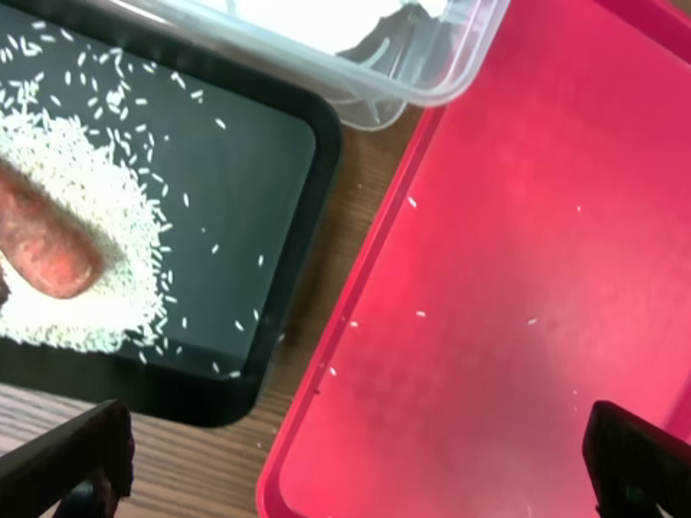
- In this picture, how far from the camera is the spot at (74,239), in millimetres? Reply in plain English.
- The camera is 234 mm from the spot at (74,239).
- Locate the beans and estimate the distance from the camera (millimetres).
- No beans in view, so I can't say.
